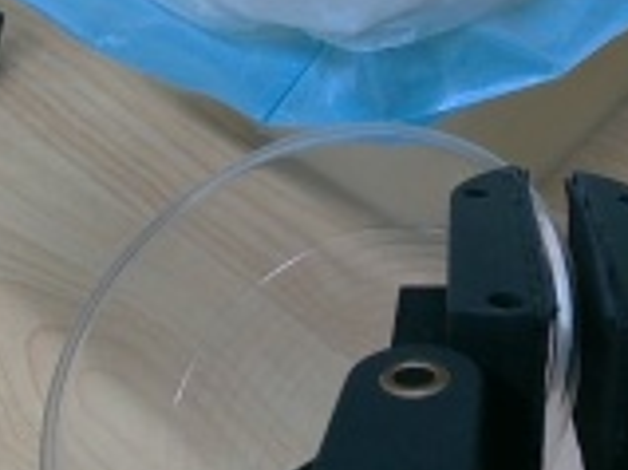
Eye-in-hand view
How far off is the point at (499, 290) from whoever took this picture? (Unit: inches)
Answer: 3.2
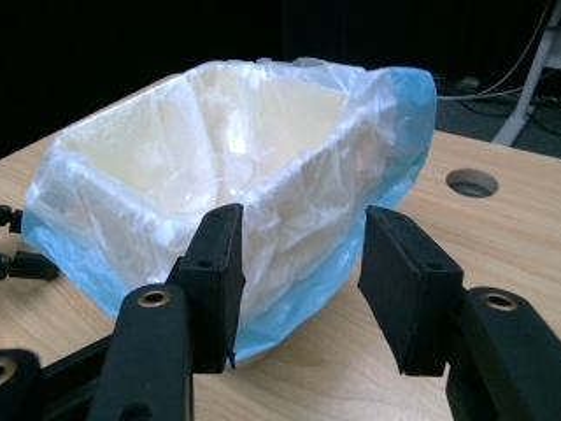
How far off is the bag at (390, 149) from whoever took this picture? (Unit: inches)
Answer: 9.3
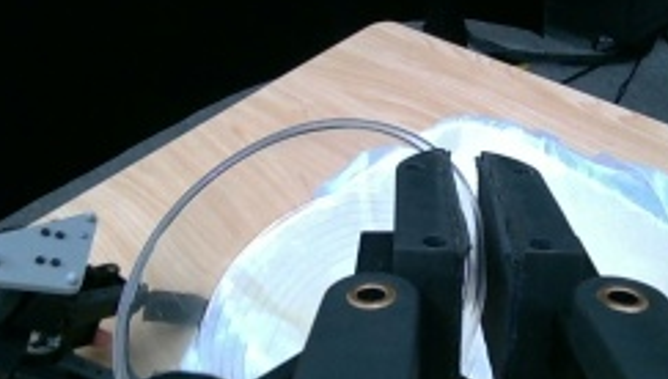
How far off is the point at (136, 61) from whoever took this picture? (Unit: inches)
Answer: 41.7
